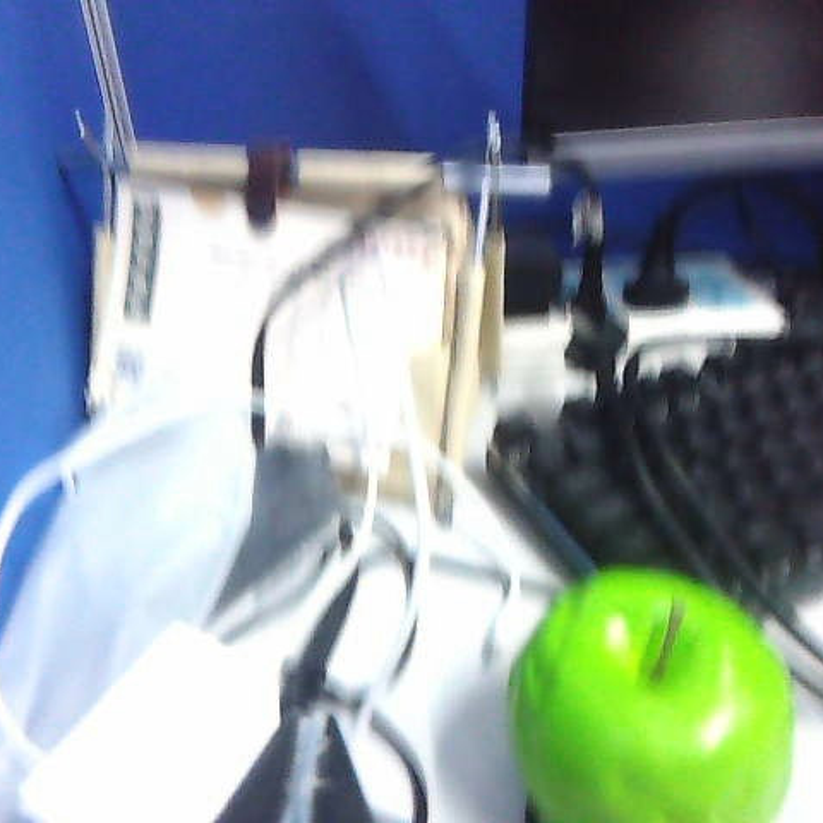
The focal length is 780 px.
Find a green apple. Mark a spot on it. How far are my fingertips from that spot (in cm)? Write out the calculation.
Where the fingertips would meet: pixel (310, 725), depth: about 9.5 cm
Green apple: pixel (652, 707), depth: about 20.2 cm
Forward = object depth - fingertip depth = 20.2 - 9.5 = 10.7 cm
Right of the fingertips: about 7.8 cm
Down from the fingertips: about 3.8 cm
Straight-line distance = sqrt(forward^2 + right^2 + down^2) = sqrt(10.7^2 + 7.8^2 + 3.8^2) = 13.8 cm
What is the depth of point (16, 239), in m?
0.34
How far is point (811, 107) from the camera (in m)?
0.38
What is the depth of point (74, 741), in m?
0.23
